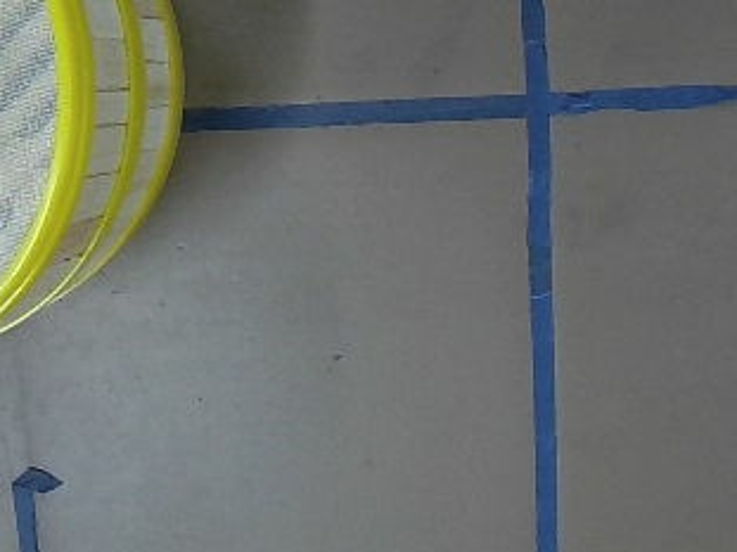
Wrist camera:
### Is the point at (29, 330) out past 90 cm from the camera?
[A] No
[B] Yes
A

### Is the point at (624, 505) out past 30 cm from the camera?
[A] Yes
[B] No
A

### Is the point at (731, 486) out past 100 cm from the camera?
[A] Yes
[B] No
B

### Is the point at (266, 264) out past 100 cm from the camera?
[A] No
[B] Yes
A

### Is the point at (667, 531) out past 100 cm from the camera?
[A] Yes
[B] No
B

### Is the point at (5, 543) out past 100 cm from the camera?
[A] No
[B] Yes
A

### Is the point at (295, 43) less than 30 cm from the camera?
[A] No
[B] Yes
A

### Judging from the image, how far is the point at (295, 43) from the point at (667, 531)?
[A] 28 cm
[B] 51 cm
A

